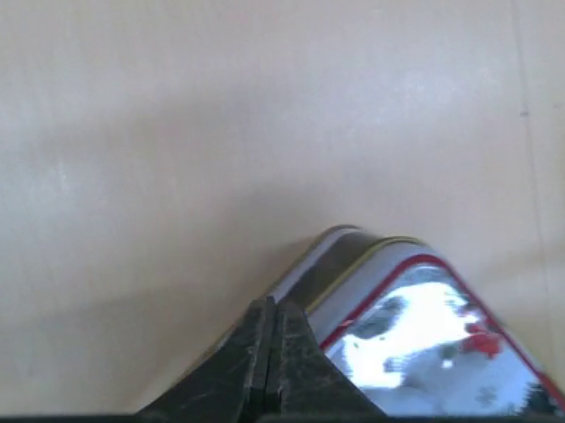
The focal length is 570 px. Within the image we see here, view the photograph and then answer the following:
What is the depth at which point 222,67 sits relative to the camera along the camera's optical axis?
0.629ft

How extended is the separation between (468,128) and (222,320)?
11.6cm

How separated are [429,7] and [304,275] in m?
0.108

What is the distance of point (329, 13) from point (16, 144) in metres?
0.111

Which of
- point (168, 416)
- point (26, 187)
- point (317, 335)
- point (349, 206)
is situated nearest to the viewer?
point (168, 416)

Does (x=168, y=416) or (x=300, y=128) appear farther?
(x=300, y=128)

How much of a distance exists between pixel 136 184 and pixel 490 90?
0.441 feet

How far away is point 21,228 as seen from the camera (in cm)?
18.1

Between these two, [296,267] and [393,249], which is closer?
[393,249]

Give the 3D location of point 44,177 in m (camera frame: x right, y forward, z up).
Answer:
(-0.075, 0.182, 0.011)

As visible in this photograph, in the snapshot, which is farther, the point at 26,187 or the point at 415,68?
the point at 415,68

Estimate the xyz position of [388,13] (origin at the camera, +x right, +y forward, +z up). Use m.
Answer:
(0.038, 0.204, 0.070)

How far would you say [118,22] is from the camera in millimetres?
183

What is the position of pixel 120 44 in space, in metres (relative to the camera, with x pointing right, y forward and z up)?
(-0.051, 0.184, 0.053)

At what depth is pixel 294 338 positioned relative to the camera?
0.360 ft

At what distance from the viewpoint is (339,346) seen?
14.1 cm

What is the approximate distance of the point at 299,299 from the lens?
16.4 cm

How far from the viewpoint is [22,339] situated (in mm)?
184

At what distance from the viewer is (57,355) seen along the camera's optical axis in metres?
0.186

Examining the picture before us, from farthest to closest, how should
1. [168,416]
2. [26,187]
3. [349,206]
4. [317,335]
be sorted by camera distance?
[349,206]
[26,187]
[317,335]
[168,416]

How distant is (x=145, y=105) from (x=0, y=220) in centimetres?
5.8

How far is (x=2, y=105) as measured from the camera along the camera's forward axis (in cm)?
17.8

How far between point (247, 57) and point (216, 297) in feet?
0.270
